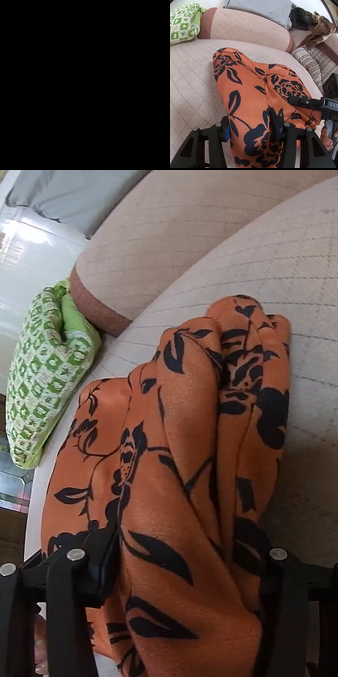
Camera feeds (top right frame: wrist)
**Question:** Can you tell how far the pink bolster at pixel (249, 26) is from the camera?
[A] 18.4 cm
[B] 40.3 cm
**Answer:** B

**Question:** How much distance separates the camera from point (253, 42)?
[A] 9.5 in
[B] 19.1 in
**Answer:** B

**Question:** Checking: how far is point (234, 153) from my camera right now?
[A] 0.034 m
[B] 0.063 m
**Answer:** B

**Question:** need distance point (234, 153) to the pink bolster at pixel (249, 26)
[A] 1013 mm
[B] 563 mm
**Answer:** B

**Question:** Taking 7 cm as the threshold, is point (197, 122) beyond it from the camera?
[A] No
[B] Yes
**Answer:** B

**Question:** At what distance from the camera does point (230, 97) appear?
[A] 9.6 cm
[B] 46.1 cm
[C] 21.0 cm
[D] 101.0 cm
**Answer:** A

